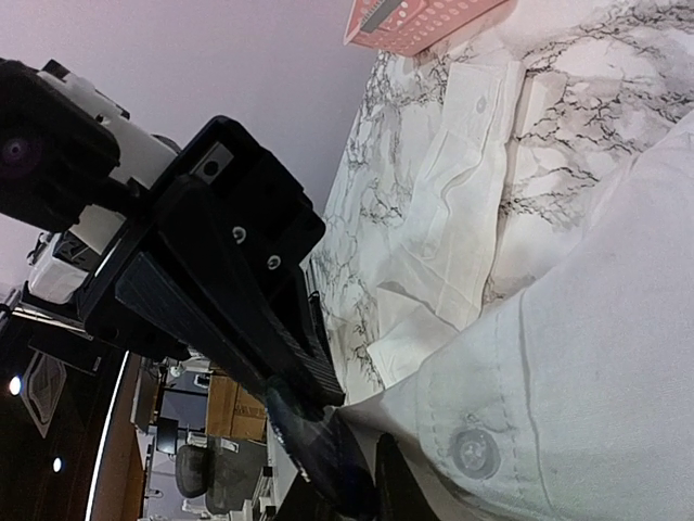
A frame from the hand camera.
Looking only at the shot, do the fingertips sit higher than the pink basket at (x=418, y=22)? no
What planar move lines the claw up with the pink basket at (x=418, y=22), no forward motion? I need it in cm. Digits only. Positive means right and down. 6.6, -16.6
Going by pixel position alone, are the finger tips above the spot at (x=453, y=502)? yes
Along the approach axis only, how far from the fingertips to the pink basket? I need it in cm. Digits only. 30.1
